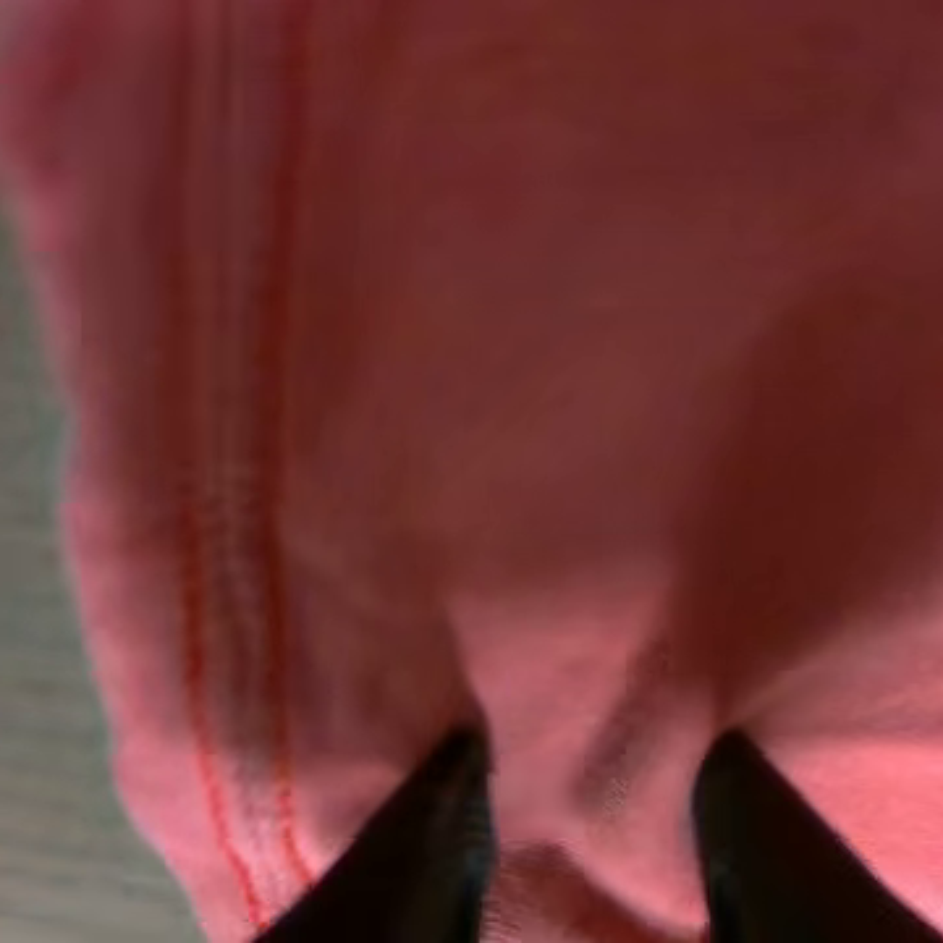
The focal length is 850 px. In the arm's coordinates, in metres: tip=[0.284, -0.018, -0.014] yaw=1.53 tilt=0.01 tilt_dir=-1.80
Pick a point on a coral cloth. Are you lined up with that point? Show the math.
Coral cloth: at (760, 365)
Going straight down, the gripper lands at: (583, 740)
Offset right in the picture ≈ 0.017 m
Offset up in the picture ≈ 0.044 m
Picture right, in the arm's axes = (cos(yaw), sin(yaw)) = (cos(1.53), sin(1.53)) = (0.041, 0.999)
Picture up, in the arm's axes = (-sin(yaw), cos(yaw)) = (-0.999, 0.041)
Move = offset right × picture right + offset up × picture up = 0.017 × (0.041, 0.999) + 0.044 × (-0.999, 0.041) = (-0.043, 0.019) m
Goal = tip + move = (0.284, -0.018) + (-0.043, 0.019) = (0.241, 0.001) m
Distance to move = √((-0.043)² + 0.019²) = 0.047 m
Lined up (within 0.02 m)? 0.047 ≥ 0.02, so no
